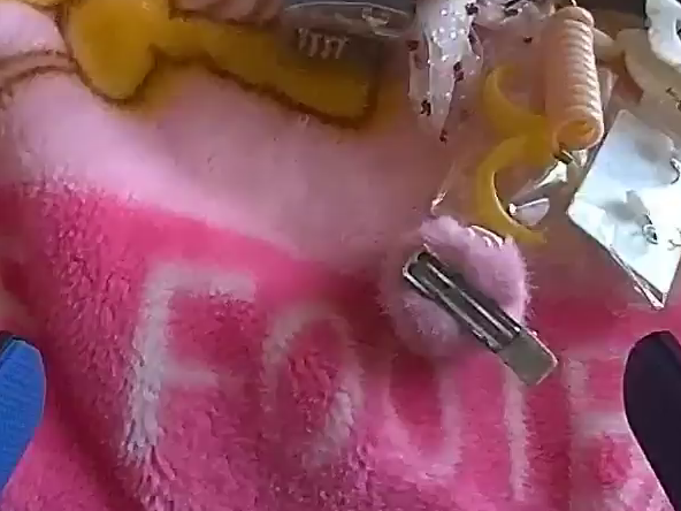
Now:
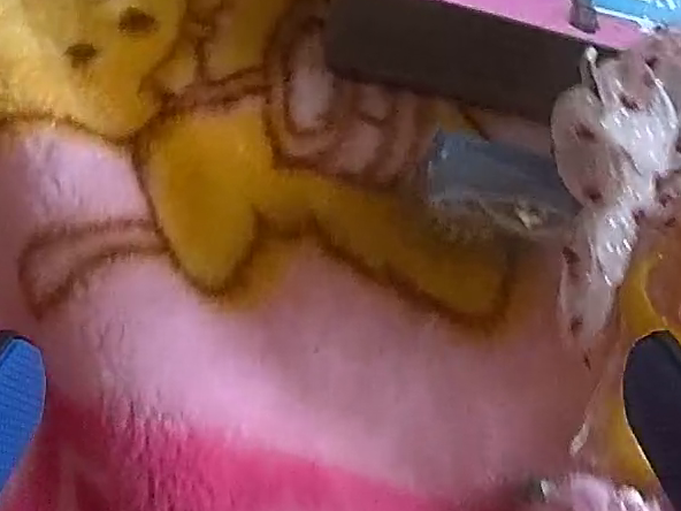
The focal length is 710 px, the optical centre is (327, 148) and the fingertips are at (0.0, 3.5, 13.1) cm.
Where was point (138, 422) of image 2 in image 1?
[47, 187]
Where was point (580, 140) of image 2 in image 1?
out of view
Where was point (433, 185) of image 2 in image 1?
out of view
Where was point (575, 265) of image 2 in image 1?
[417, 52]
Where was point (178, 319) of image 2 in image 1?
[85, 115]
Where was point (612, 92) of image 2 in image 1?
out of view
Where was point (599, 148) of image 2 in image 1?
out of view
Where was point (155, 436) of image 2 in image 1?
[61, 196]
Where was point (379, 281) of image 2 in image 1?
[258, 93]
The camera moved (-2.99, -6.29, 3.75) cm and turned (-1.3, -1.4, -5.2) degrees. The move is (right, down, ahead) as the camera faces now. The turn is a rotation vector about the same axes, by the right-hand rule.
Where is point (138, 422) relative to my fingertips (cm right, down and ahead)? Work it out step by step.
Same point in image 1: (47, 187)
Lens distortion: too large to triangulate
Estimated depth ≈ 15.0 cm
Right of the camera ≈ -4.3 cm
Down from the camera ≈ 6.3 cm
Offset = (right, down, depth) - fingertips = (-4.3, 6.3, 15.0) - (0.0, 3.5, 13.1) = (-4.3, 2.8, 1.9) cm
Between the fingers? no
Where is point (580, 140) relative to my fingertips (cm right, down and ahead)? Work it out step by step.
Same point in image 1: out of view, so can't triangulate
Estimated depth ≈ 15.2 cm
Right of the camera ≈ 5.7 cm
Down from the camera ≈ -0.2 cm
Offset = (right, down, depth) - fingertips = (5.7, -0.2, 15.2) - (0.0, 3.5, 13.1) = (5.7, -3.7, 2.1) cm
Between the fingers? no
